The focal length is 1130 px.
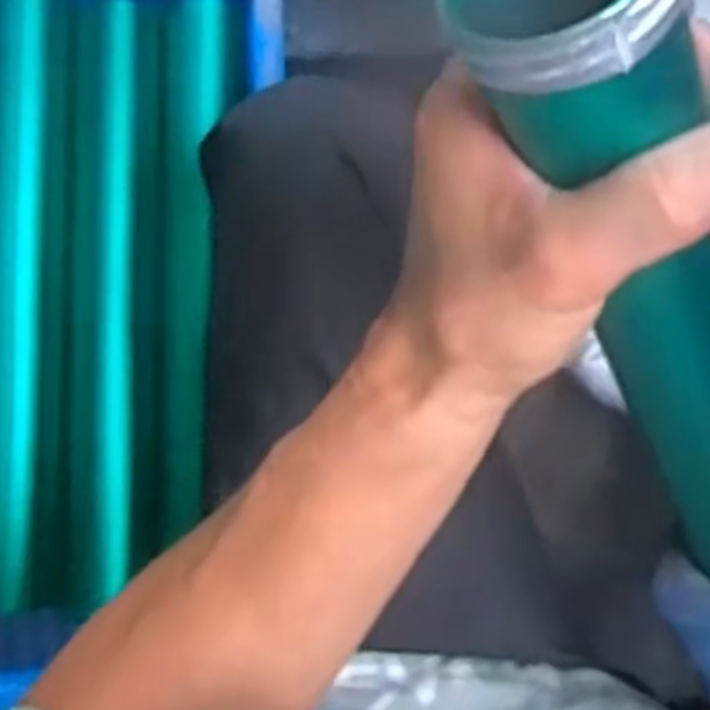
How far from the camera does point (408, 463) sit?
331 mm

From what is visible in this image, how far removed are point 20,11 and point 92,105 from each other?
0.216 ft

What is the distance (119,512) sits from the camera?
0.662 m

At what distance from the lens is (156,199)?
0.684 meters

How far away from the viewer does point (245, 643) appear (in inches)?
13.91

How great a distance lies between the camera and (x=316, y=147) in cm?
53.4

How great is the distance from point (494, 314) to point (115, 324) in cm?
42.3

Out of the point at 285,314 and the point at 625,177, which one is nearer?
the point at 625,177

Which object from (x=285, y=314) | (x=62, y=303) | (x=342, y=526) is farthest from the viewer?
(x=62, y=303)

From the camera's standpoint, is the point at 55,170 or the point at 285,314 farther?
the point at 55,170

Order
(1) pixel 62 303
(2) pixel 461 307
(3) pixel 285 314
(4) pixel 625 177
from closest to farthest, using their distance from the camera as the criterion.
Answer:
(4) pixel 625 177 < (2) pixel 461 307 < (3) pixel 285 314 < (1) pixel 62 303

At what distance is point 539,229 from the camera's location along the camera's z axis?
0.911 feet

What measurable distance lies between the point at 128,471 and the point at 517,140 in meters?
0.436

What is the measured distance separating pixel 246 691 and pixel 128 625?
0.044 metres

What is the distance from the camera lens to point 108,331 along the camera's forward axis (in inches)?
26.56

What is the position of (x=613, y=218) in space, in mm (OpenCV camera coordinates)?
(61, -32, 268)

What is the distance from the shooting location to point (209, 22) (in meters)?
0.706

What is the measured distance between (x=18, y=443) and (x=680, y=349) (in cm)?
41.9

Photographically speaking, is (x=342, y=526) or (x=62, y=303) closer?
(x=342, y=526)

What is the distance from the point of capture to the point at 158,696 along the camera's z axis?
0.357 meters

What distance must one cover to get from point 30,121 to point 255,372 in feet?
0.780

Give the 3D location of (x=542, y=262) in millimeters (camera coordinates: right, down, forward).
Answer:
(46, -23, 277)

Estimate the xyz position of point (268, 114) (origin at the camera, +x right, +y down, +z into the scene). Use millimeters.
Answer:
(-41, -114, 544)
